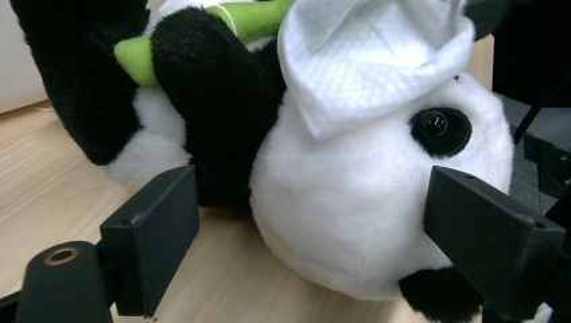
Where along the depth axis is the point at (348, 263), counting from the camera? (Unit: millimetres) About 103 millimetres.
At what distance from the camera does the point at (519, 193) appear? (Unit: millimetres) It's about 1107 millimetres away.
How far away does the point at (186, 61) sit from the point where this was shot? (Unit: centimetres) Maybe 9.6 centimetres.
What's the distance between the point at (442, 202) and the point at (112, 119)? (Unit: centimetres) Somewhere around 12.3 centimetres.
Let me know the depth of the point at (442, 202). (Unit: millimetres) I'd say 81 millimetres.
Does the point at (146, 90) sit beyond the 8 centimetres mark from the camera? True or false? true
